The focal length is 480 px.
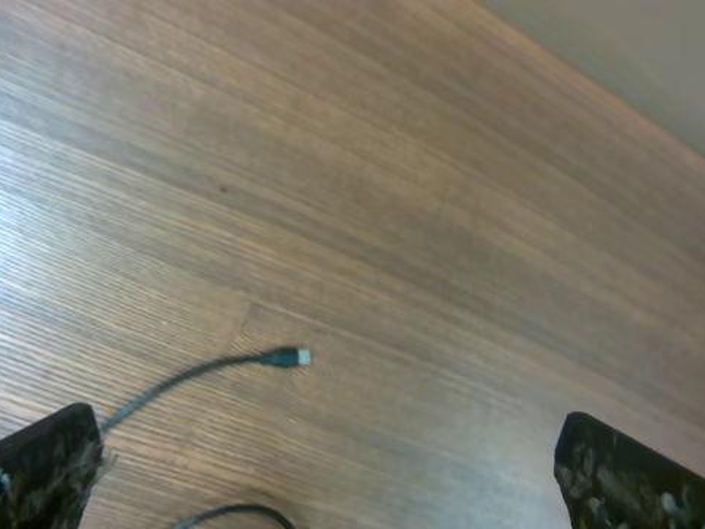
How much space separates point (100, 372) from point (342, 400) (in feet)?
0.431

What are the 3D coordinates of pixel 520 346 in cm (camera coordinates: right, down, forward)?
(11.4, 5.5, 32.7)

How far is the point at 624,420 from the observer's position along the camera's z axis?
0.347m

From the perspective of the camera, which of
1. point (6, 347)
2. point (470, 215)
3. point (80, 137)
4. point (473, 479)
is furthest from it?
point (470, 215)

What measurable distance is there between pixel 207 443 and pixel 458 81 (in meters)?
0.294

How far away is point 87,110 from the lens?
0.840 ft

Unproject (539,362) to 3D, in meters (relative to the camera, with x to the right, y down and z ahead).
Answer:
(0.128, 0.067, 0.331)

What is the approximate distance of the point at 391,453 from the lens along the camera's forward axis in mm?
281

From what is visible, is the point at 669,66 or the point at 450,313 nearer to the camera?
the point at 450,313

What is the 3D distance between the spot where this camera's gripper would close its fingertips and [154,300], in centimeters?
18.6

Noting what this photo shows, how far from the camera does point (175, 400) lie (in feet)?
0.805

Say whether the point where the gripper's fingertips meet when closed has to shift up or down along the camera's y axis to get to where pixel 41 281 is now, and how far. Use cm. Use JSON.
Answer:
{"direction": "up", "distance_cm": 2.5}

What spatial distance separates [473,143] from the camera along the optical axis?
34.5cm

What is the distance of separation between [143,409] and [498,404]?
0.710ft

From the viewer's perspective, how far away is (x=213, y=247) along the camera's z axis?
0.267m

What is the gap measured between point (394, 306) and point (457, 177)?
10.5 cm

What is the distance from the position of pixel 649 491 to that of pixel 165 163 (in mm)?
262

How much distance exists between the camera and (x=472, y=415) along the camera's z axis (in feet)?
1.001

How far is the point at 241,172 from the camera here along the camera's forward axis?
0.921 feet

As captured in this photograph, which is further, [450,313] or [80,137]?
[450,313]

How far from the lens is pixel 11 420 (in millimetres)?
218

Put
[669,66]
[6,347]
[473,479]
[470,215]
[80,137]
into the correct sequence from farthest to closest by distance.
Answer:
[669,66], [470,215], [473,479], [80,137], [6,347]

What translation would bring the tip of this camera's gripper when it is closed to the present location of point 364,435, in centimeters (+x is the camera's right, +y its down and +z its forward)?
(1.2, 6.6, 18.3)

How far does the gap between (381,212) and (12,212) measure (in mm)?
206

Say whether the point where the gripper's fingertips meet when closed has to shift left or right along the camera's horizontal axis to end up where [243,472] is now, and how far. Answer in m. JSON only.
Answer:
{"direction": "left", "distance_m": 0.054}

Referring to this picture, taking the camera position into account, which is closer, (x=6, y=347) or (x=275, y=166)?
(x=6, y=347)

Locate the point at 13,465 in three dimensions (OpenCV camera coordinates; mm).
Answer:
(-51, 30, 68)
